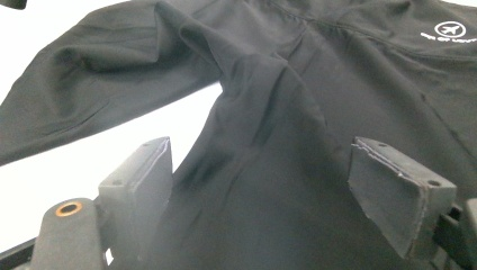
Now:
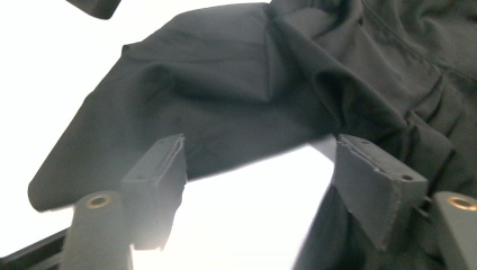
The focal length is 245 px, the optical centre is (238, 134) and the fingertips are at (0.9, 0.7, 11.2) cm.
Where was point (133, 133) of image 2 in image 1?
[54, 104]
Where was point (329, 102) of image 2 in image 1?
[203, 54]
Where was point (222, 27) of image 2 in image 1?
[129, 18]
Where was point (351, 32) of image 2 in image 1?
[228, 4]
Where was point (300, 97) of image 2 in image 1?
[192, 59]
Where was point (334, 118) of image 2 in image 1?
[214, 66]
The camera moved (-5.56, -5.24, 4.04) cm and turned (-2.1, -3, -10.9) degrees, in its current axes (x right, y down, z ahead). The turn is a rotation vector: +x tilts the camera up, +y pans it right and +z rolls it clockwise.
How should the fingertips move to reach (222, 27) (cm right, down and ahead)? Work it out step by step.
In image 1: (129, 18)
Lens distortion: small
Corrected for the turn = (129, 18) rotated by (2.1, 3, 10.9) degrees = (167, -8)
Disparity in x = 167 − 222 = -55 px
Pixels from centre = 167 − 238 = -71 px
Depth = (focal length × move right − pixels from centre × move ahead) / disparity = (245 × (-5.56) − (-71) × 4.04) / (-55) = (-1362.2 − (-286.84)) / (-55) = -1075.36 / (-55) = 19.6 cm
Right of the camera = (x − centre x) × depth / focal length = (222 − 238) × 19.6 / 245 = -1.3 cm
Down from the camera = (y − centre y) × depth / focal length = (27 − 134) × 19.6 / 245 = -8.6 cm
From the fingertips = (right, down, depth) − fingertips = (-1.3, -8.6, 19.6) − (0.9, 0.7, 11.2) = (-2.2, -9.3, 8.4) cm
Between the fingers? no
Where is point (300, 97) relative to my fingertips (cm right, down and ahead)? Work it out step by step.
In image 1: (192, 59)
Lens distortion: small
Corrected for the turn = (192, 59) rotated by (2.1, 3, 10.9) degrees = (220, 43)
Disparity in x = 220 − 300 = -80 px
Pixels from centre = 220 − 238 = -18 px
Depth = (focal length × move right − pixels from centre × move ahead) / disparity = (245 × (-5.56) − (-18) × 4.04) / (-80) = (-1362.2 − (-72.72)) / (-80) = -1289.48 / (-80) = 16.1 cm
Right of the camera = (x − centre x) × depth / focal length = (300 − 238) × 16.1 / 245 = 4.1 cm
Down from the camera = (y − centre y) × depth / focal length = (97 − 134) × 16.1 / 245 = -2.4 cm
From the fingertips = (right, down, depth) − fingertips = (4.1, -2.4, 16.1) − (0.9, 0.7, 11.2) = (3.2, -3.1, 4.9) cm
Between the fingers? no
